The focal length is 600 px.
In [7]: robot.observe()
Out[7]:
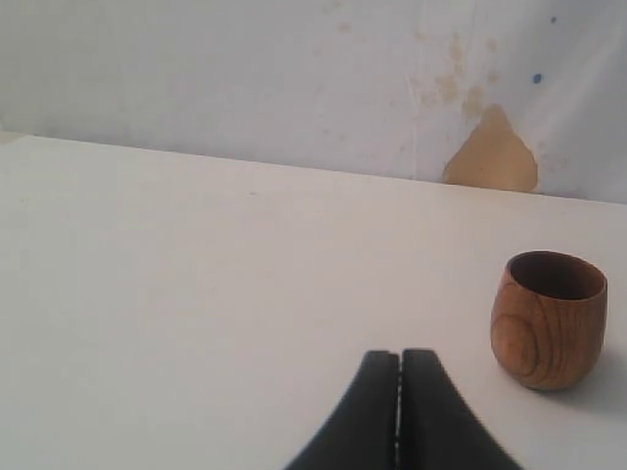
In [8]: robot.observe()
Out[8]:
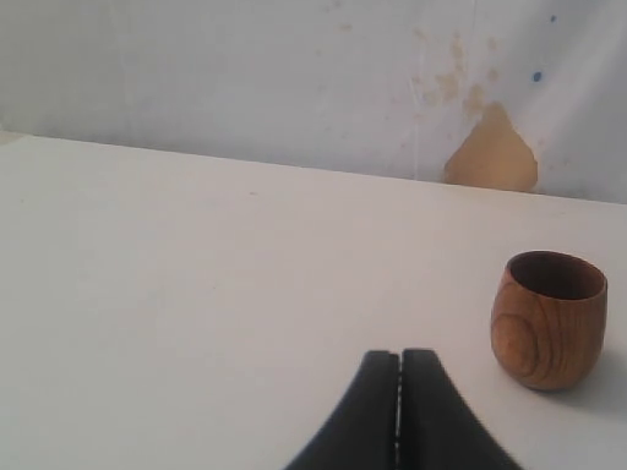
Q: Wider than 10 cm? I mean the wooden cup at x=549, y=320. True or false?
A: False.
